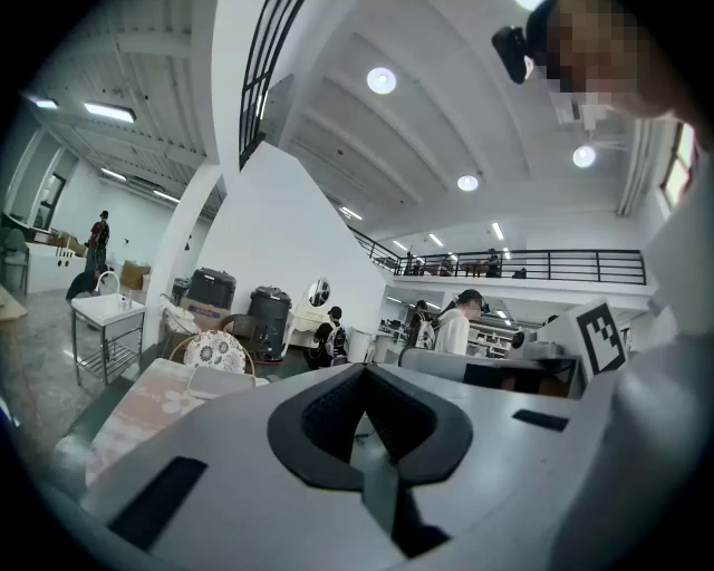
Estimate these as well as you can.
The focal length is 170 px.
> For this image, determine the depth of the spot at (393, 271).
roughly 7.00 metres
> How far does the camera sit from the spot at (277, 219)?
roughly 2.69 metres
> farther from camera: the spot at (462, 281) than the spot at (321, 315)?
yes
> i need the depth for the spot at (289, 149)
roughly 5.00 metres
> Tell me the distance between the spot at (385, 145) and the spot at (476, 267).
roughly 4.76 metres
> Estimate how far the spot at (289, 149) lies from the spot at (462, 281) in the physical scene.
roughly 7.39 metres
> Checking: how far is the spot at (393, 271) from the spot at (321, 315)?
roughly 4.47 metres
